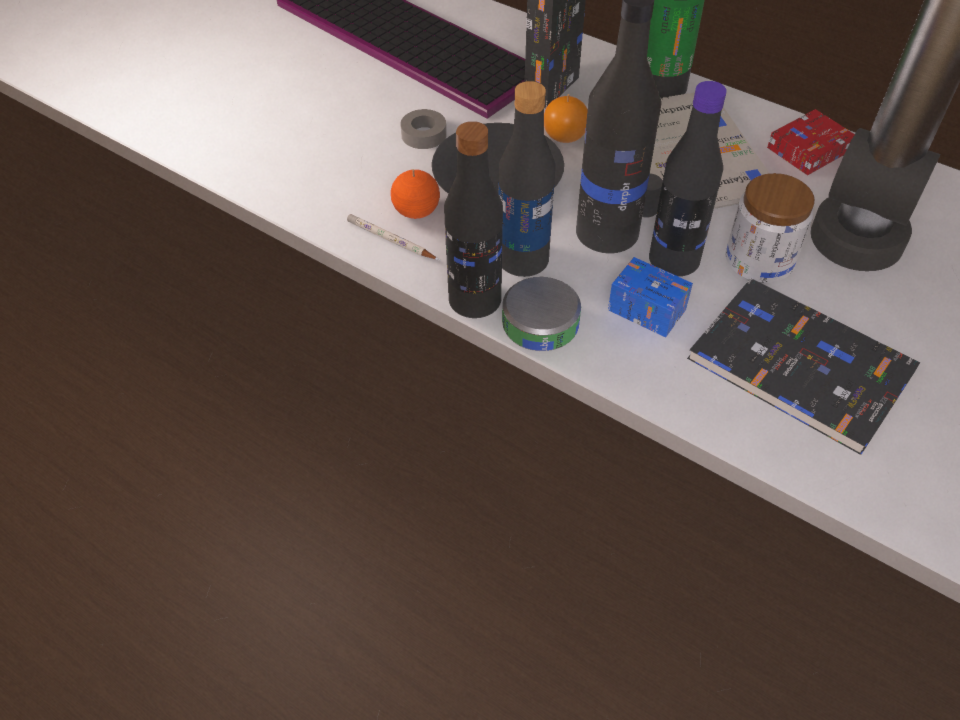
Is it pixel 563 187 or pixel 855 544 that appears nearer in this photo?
pixel 855 544

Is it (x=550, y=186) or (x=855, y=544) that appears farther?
(x=550, y=186)

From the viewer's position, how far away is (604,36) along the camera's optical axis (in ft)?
8.108

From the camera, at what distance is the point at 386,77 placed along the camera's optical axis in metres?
1.321

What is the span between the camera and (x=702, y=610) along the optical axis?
145.7 cm

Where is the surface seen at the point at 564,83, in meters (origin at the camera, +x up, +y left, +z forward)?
(0.382, -0.117, 1.283)

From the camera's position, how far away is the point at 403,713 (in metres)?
1.360

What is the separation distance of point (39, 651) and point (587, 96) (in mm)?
1165

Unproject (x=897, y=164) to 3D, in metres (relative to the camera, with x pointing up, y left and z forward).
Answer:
(0.207, -0.443, 0.984)

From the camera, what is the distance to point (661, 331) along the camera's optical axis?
1.009 m

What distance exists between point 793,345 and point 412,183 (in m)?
0.468

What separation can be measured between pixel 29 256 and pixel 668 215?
1502mm

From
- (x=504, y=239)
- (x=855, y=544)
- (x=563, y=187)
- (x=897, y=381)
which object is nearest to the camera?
(x=855, y=544)

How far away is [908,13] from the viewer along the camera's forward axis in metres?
2.530

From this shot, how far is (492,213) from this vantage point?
3.038ft

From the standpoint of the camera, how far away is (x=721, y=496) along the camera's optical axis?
158.5cm

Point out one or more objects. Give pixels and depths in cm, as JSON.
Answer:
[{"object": "box", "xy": [649, 296], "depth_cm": 99.1}, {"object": "keyboard", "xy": [421, 48], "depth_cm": 133.9}]

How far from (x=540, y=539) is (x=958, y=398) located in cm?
74.6
